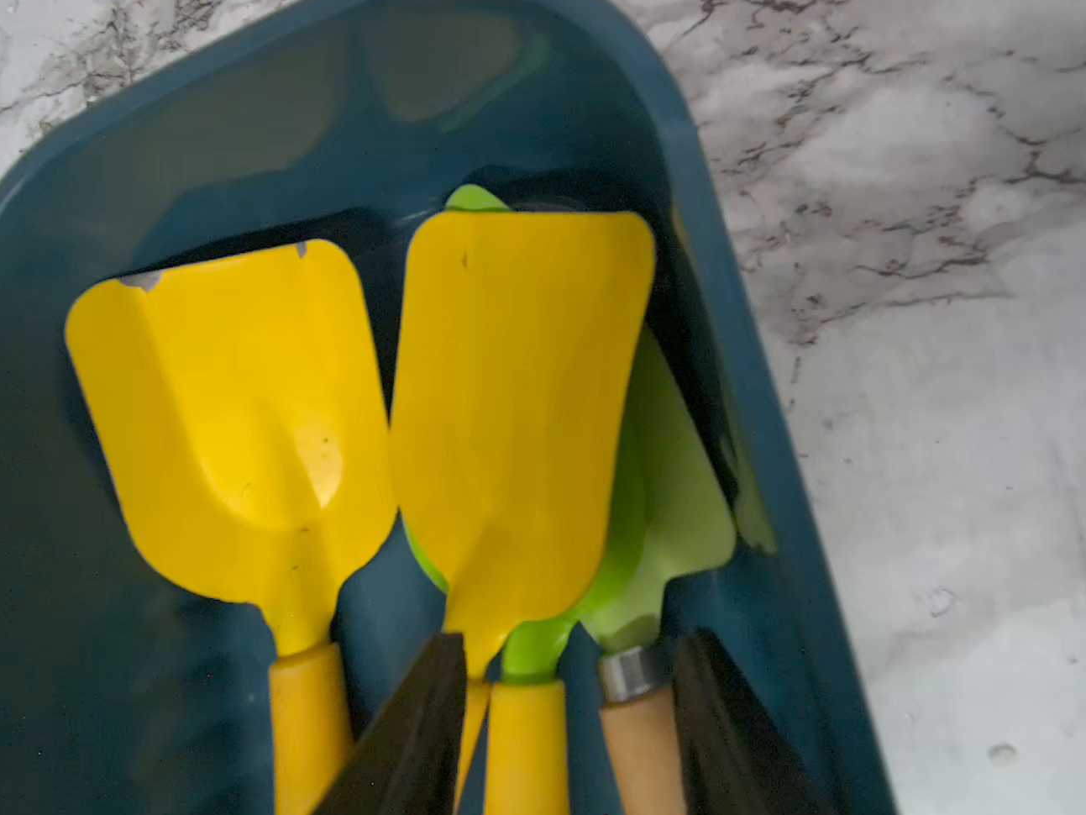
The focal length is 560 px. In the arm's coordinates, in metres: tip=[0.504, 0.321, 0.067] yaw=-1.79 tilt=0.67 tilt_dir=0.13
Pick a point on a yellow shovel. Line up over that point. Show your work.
Yellow shovel: at (516, 418)
Spot straight below the gripper: (608, 615)
Error right in the picture ≈ -0.015 m
Error up in the picture ≈ 0.040 m
Picture right, in the arm's axes = (cos(yaw), sin(yaw)) = (cos(-1.79), sin(-1.79)) = (-0.217, -0.976)
Picture up, in the arm's axes = (-sin(yaw), cos(yaw)) = (0.976, -0.217)
Move = error right × picture right + error up × picture up = -0.015 × (-0.217, -0.976) + 0.040 × (0.976, -0.217) = (0.042, 0.006) m
Target = tip + move = (0.504, 0.321) + (0.042, 0.006) = (0.546, 0.327) m
Distance to move = √(0.042² + 0.006²) = 0.042 m
Already lined up (within 0.02 m)? 0.042 ≥ 0.02, so no
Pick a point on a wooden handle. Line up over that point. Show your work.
Wooden handle: at (642, 767)
Spot straight below the gripper: (608, 615)
Error right in the picture ≈ 0.008 m
Error up in the picture ≈ -0.026 m
Picture right, in the arm's axes = (cos(yaw), sin(yaw)) = (cos(-1.79), sin(-1.79)) = (-0.217, -0.976)
Picture up, in the arm's axes = (-sin(yaw), cos(yaw)) = (0.976, -0.217)
Move = error right × picture right + error up × picture up = 0.008 × (-0.217, -0.976) + (-0.026) × (0.976, -0.217) = (-0.027, -0.002) m
Target = tip + move = (0.504, 0.321) + (-0.027, -0.002) = (0.477, 0.319) m
Distance to move = √((-0.027)² + (-0.002)²) = 0.027 m
Already lined up (within 0.02 m)? 0.027 ≥ 0.02, so no
